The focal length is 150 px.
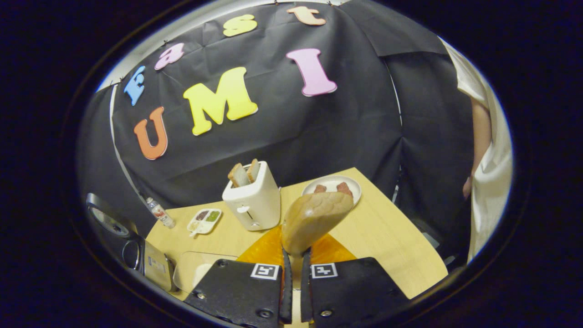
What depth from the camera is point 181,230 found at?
0.443 metres

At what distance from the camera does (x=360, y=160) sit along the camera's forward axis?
2.394 ft

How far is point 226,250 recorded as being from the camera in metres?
0.343

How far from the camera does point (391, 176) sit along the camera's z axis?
2.585 ft

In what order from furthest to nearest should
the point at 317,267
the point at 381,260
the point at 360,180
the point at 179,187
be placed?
the point at 179,187 > the point at 360,180 > the point at 381,260 > the point at 317,267

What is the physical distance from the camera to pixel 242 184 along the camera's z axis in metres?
0.429

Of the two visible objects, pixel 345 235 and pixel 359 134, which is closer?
pixel 345 235

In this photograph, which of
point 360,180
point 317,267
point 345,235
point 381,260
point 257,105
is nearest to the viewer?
point 317,267

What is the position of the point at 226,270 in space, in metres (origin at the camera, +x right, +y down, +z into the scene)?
(-0.038, 0.066, 0.056)

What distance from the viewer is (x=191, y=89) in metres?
0.501

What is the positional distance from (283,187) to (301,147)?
22.5 centimetres

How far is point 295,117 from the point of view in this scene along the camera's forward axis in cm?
62.0

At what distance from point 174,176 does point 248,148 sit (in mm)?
498

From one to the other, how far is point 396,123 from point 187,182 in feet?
4.138

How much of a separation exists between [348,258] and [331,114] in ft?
2.197

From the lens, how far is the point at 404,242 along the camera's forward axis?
8.69 inches

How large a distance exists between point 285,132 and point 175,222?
0.759m

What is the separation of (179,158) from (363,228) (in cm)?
87.4

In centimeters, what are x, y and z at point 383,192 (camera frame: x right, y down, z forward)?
(60.6, 18.5, 83.8)

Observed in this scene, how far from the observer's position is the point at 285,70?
53.5 cm

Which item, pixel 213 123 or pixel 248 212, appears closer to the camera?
pixel 248 212

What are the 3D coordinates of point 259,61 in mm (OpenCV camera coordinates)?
(-158, -573, 507)

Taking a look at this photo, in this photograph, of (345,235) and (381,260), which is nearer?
(381,260)
